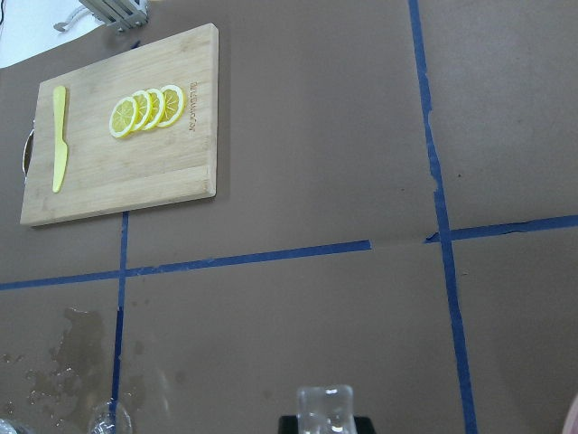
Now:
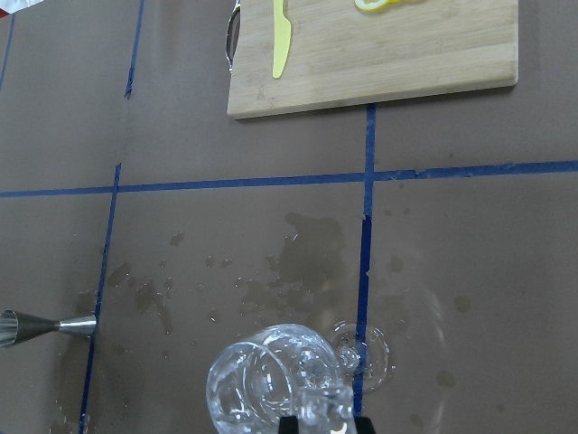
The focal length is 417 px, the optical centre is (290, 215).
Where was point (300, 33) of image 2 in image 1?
[73, 154]
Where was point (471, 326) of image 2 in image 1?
[186, 395]
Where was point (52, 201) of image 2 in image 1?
out of view
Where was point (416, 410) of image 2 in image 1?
out of view
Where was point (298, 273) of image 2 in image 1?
[71, 362]
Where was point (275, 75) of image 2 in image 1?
[54, 190]
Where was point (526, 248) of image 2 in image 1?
[220, 326]
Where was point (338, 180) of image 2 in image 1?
[101, 277]
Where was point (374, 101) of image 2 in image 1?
[125, 210]
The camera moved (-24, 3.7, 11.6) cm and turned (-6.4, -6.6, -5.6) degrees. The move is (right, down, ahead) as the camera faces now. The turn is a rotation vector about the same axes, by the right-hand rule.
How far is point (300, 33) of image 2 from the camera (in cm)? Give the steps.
Match in image 1: (73, 154)
Lens distortion: small
Corrected for the turn = (73, 154) rotated by (6.4, 6.6, 5.6) degrees = (135, 92)
Parallax in x = 135 - 300 = -165 px
Pixels from centre = 135 - 290 = -155 px
Depth = (focal length × move right - pixels from centre × move ahead) / parallax = (417 × (-24) - (-155) × 11.6) / (-165) = (-10008 - (-1798)) / (-165) = -8210 / (-165) = 49.8 cm
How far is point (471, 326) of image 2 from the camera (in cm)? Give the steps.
Match in image 1: (186, 395)
Lens distortion: small
Corrected for the turn = (186, 395) rotated by (6.4, 6.6, 5.6) degrees = (225, 331)
Parallax in x = 225 - 471 = -246 px
Pixels from centre = 225 - 290 = -65 px
Depth = (focal length × move right - pixels from centre × move ahead) / parallax = (417 × (-24) - (-65) × 11.6) / (-246) = (-10008 - (-754)) / (-246) = -9254 / (-246) = 37.6 cm
